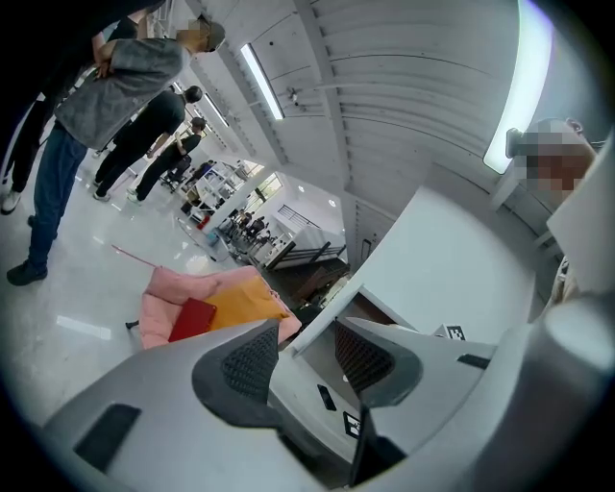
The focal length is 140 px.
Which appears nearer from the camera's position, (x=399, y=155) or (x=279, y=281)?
(x=399, y=155)

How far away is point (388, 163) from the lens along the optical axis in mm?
1660

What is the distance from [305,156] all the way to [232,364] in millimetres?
3508

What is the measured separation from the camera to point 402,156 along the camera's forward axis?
1.426 metres

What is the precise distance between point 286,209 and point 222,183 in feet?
7.271

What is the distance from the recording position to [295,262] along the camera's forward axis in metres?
5.418

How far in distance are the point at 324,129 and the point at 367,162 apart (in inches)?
34.54

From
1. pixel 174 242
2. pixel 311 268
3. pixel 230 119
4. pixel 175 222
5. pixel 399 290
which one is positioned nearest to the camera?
pixel 399 290

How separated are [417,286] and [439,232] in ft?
1.574

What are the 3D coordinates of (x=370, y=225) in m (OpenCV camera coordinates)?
(1.445, -0.503, 3.138)

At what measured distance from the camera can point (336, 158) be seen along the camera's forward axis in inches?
79.51

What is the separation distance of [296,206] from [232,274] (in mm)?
4323

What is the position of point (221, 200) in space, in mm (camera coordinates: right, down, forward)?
(-2357, -1306, 3601)

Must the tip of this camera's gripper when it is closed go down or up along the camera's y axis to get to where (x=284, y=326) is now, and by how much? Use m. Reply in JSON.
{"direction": "down", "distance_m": 0.428}

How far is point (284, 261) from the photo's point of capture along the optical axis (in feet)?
16.064

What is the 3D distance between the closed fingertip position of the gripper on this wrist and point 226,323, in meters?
0.815

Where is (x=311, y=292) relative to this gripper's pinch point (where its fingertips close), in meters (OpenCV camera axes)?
(0.159, 1.453, 4.615)

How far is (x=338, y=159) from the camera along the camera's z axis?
2.015 m

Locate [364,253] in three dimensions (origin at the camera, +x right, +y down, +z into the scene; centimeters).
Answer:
(147.7, 14.8, 357.3)

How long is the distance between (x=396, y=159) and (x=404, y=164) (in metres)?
0.116

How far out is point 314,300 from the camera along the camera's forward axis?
503.3cm

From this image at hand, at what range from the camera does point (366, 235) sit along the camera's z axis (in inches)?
142.51

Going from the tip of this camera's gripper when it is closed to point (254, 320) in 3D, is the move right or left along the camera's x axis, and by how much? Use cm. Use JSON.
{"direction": "left", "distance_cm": 29.9}

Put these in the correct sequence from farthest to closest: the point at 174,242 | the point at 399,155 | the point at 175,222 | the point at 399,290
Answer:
the point at 175,222, the point at 174,242, the point at 399,155, the point at 399,290

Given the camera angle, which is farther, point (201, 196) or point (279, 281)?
point (279, 281)

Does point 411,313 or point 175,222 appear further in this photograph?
point 175,222

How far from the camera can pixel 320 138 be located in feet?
7.106
